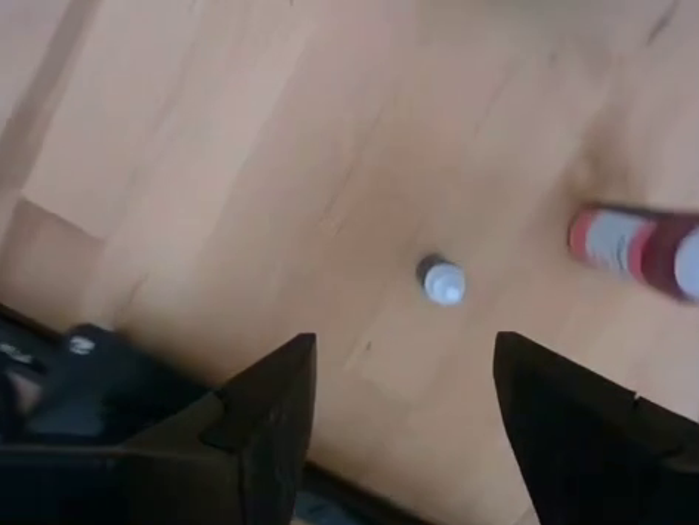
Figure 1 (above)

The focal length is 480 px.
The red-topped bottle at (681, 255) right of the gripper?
Yes.
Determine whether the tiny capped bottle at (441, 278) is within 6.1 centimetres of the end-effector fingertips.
No.
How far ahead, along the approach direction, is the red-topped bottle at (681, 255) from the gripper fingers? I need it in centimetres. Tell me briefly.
Still 6.3 centimetres.
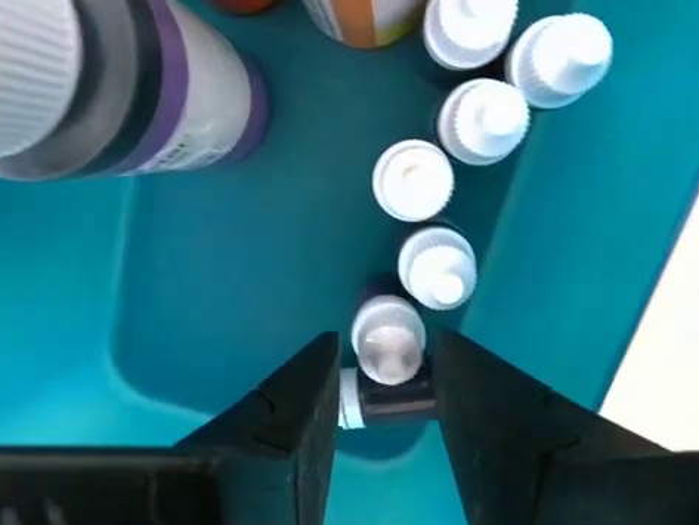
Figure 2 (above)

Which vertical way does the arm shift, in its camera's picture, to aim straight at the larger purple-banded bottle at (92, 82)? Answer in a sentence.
Head up to aim at the larger purple-banded bottle at (92, 82).
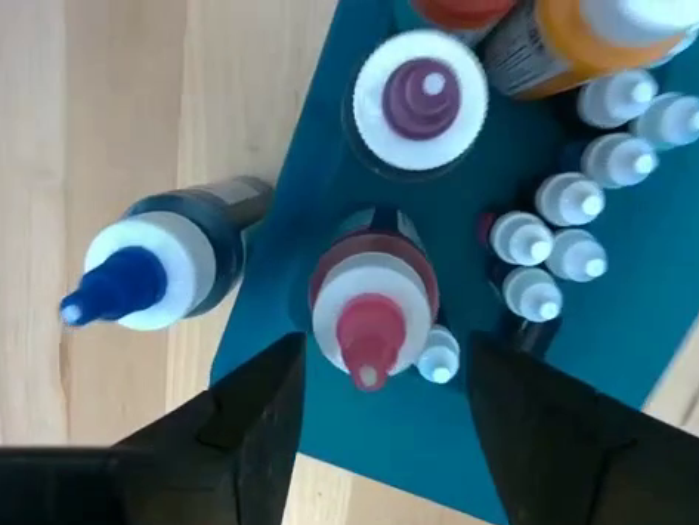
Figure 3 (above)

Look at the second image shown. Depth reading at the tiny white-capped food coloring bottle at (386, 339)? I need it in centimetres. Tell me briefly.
11.0 centimetres, roughly.
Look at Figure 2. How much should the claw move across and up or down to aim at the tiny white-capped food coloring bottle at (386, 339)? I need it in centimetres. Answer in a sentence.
It needs 0.1 centimetres to the left and 0.3 centimetres up.
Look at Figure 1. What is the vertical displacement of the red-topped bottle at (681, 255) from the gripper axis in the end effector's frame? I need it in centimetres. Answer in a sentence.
Nudge it 0.4 centimetres up.
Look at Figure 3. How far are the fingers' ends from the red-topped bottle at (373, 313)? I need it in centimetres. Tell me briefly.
Approximately 1.5 centimetres.
